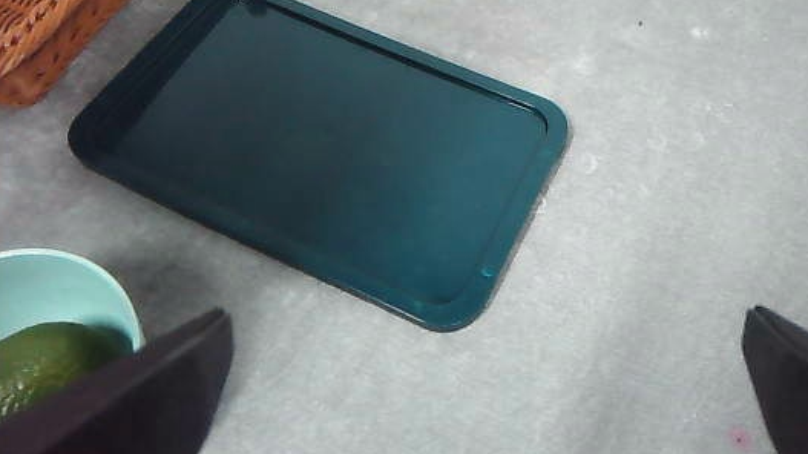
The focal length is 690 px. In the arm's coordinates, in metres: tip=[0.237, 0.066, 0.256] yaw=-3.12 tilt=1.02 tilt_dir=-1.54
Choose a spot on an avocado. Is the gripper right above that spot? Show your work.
Avocado: pixel (40, 367)
Going straight down, the gripper lands: below the picture
Offset right in the picture ≈ -0.190 m
Offset up in the picture ≈ 0.055 m
Picture right, in the arm's axes = (cos(yaw), sin(yaw)) = (cos(-3.12), sin(-3.12)) = (-1.000, -0.022)
Picture up, in the arm's axes = (-sin(yaw), cos(yaw)) = (0.022, -1.000)
Move = offset right × picture right + offset up × picture up = -0.190 × (-1.000, -0.022) + 0.055 × (0.022, -1.000) = (0.191, -0.051) m
New position = tip + move = (0.237, 0.066) + (0.191, -0.051) = (0.428, 0.015) m
Length of the move = √(0.191² + (-0.051)²) = 0.198 m
Lined up (within 0.02 m)? 0.198 ≥ 0.02, so no
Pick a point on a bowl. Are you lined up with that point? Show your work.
Bowl: pixel (46, 284)
Going straight down, the gripper lands: below the picture
Offset right in the picture ≈ -0.212 m
Offset up in the picture ≈ 0.102 m
Picture right, in the arm's axes = (cos(yaw), sin(yaw)) = (cos(-3.12), sin(-3.12)) = (-1.000, -0.022)
Picture up, in the arm's axes = (-sin(yaw), cos(yaw)) = (0.022, -1.000)
Move = offset right × picture right + offset up × picture up = -0.212 × (-1.000, -0.022) + 0.102 × (0.022, -1.000) = (0.214, -0.097) m
New position = tip + move = (0.237, 0.066) + (0.214, -0.097) = (0.451, -0.031) m
Length of the move = √(0.214² + (-0.097)²) = 0.235 m
Lined up (within 0.02 m)? 0.235 ≥ 0.02, so no
